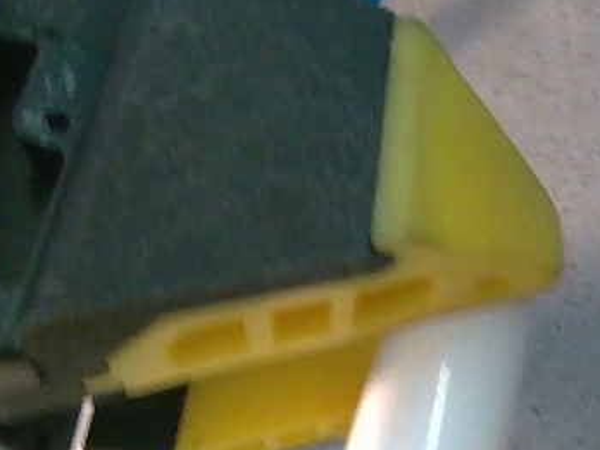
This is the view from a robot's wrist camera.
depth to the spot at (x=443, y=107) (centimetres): 8.4
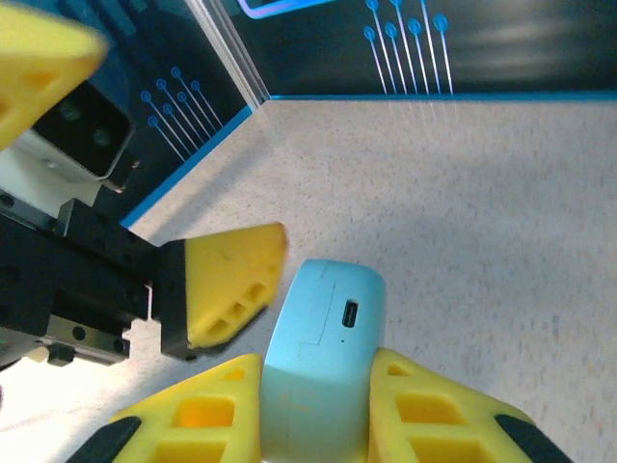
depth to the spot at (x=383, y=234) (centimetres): 38.4
